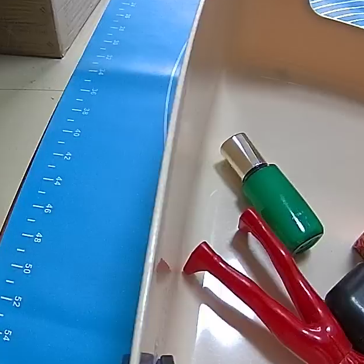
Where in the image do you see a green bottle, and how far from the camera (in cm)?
[278, 198], 23.3 cm

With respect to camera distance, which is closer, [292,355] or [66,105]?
[292,355]

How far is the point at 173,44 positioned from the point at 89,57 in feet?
0.22

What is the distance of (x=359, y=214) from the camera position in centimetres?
25.8

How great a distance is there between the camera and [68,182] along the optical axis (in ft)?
0.85

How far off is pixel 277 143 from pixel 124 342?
16.0 cm

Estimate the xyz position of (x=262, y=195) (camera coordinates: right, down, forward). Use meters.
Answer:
(0.044, 0.007, 0.238)

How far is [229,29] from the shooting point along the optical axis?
272 mm

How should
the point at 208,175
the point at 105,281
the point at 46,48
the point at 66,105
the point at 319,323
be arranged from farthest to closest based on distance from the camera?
the point at 46,48 > the point at 66,105 > the point at 208,175 > the point at 105,281 > the point at 319,323

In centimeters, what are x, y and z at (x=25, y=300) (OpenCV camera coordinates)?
(-8.4, 6.1, 21.5)

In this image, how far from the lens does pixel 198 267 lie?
0.691ft

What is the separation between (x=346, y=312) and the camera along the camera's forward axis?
0.20 m

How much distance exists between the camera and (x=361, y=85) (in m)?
0.31

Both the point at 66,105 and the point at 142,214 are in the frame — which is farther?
the point at 66,105

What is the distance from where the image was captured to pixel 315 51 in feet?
0.98

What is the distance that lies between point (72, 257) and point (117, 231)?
29mm

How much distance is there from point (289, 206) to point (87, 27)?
0.99 meters

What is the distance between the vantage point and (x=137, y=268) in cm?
23.2
